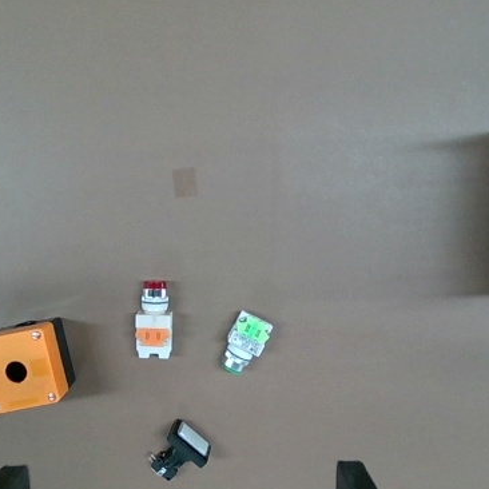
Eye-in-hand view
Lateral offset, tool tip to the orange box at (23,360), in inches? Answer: left by 7.2
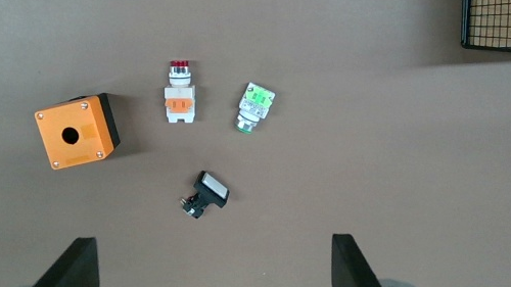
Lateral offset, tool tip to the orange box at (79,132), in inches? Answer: left by 7.6
